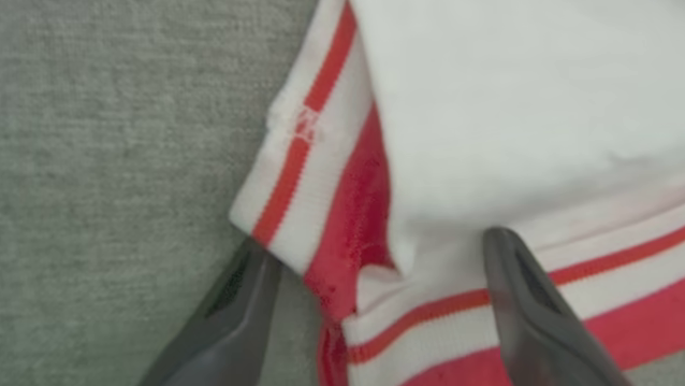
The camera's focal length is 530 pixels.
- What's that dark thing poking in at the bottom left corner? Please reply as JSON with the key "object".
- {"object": "gripper finger"}
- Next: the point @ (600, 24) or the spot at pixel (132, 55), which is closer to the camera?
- the spot at pixel (132, 55)
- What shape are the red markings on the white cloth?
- They are long, narrow bands that follow the edges of the cloth.
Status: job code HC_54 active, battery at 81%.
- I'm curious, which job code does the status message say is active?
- The active job code is HC_54.
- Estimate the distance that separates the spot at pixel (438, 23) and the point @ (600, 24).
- 4.1 cm
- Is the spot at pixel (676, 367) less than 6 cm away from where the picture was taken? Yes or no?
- no
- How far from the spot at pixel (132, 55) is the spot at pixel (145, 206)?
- 2.5 cm
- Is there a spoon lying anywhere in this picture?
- No, there is no spoon in view.
